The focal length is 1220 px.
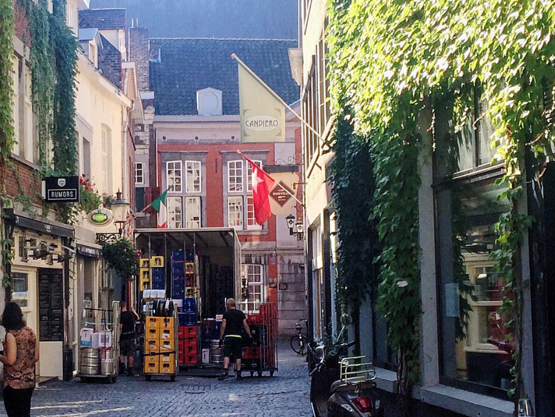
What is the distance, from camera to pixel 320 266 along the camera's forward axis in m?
26.5

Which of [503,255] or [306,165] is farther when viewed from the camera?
[306,165]

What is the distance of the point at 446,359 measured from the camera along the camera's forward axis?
12.7 meters

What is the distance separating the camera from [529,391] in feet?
34.1

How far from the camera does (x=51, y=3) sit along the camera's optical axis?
24.6 metres

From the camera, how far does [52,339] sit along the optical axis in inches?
902

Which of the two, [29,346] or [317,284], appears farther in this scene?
[317,284]

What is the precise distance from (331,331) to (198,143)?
28466 mm

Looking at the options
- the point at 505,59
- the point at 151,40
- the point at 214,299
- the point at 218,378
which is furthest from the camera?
the point at 151,40

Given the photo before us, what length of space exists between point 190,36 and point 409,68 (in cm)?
5672

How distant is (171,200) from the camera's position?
48.9 metres

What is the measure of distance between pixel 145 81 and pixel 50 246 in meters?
24.6

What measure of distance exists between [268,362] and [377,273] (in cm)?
1288

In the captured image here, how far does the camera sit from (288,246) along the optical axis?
48.5 metres

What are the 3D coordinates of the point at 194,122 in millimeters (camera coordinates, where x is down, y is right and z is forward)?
(-3483, -3366, 49693)

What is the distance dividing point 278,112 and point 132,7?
49.3m

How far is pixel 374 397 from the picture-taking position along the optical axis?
11628 millimetres

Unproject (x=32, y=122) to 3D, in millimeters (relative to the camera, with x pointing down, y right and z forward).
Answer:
(-1603, -4549, 22414)

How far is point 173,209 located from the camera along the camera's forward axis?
4880 centimetres

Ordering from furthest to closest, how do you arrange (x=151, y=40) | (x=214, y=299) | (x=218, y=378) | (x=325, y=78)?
(x=151, y=40) → (x=214, y=299) → (x=218, y=378) → (x=325, y=78)

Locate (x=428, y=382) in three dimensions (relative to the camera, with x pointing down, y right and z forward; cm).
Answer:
(177, 151, 1276)

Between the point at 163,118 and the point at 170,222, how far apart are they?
433 centimetres

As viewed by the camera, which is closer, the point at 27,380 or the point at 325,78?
the point at 27,380
